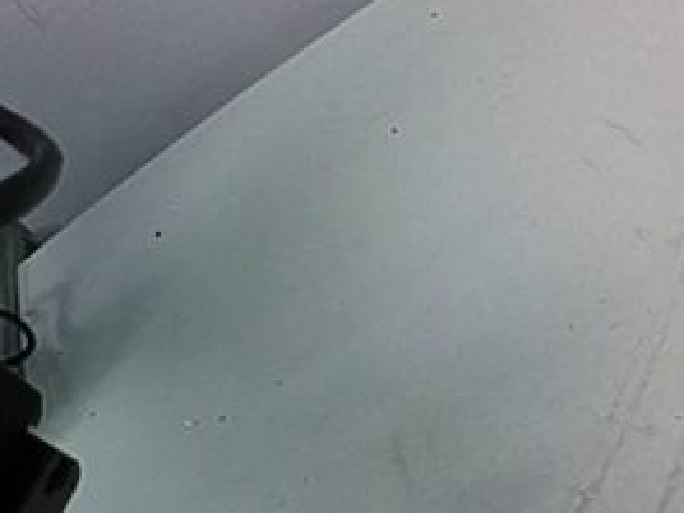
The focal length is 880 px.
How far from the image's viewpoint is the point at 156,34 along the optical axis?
0.526 m

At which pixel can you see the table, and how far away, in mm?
(613,294), 304 mm

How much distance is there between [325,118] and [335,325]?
150 mm

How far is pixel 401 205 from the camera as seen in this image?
0.393 m

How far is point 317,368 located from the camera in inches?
13.98

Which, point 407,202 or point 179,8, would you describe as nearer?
point 407,202

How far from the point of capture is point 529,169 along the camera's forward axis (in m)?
0.368

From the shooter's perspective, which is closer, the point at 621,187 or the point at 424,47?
the point at 621,187

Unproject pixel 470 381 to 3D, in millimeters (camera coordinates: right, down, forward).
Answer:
(46, 44, 311)

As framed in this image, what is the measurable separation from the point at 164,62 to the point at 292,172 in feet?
0.465

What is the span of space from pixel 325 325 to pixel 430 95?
14.1cm

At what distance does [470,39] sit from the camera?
454 mm

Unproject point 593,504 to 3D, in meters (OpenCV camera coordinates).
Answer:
(0.078, 0.074, 0.256)

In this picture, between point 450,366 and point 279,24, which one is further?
point 279,24

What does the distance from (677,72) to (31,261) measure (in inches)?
15.83

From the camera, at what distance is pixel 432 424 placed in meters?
0.306

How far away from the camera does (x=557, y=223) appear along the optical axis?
340mm

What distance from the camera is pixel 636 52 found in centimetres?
38.4
